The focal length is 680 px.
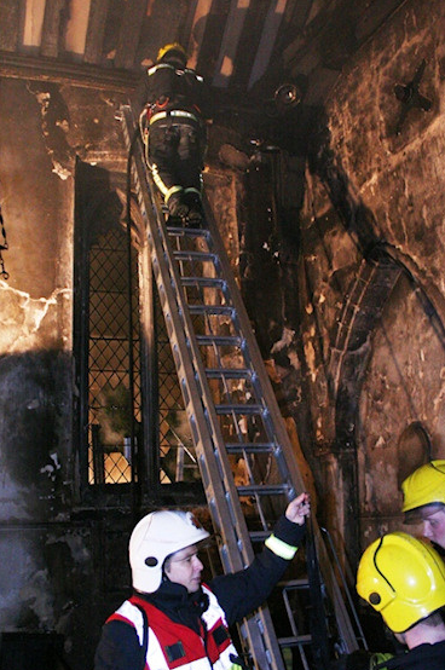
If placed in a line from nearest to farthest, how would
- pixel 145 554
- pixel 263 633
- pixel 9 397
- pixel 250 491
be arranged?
pixel 145 554
pixel 263 633
pixel 250 491
pixel 9 397

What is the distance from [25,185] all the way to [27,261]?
0.87 meters

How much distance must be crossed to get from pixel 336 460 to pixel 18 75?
543 centimetres

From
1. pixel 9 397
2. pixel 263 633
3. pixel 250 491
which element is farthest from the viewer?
pixel 9 397

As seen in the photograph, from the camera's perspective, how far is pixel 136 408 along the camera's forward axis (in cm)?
740

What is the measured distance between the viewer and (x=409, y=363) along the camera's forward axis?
21.8ft

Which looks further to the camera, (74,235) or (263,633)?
(74,235)

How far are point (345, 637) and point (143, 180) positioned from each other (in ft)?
14.3

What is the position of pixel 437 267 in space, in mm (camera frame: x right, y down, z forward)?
(1720, -537, 5495)

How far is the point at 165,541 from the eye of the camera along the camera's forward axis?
8.67ft

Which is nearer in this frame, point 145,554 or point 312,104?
point 145,554

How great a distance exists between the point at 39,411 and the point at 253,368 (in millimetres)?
2666

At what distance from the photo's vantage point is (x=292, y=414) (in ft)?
24.6

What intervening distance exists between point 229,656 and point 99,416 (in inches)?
183

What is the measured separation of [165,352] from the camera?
7.76 m

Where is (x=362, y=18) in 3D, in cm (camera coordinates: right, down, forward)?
(132, -298, 649)

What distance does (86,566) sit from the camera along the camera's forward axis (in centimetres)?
644

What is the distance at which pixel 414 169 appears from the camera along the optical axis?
586 cm

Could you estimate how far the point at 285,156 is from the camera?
25.6 feet

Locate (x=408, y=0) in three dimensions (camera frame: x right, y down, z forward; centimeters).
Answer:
(162, -292, 601)

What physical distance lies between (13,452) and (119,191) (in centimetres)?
323

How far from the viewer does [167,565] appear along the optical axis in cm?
264

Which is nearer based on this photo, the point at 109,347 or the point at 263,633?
the point at 263,633
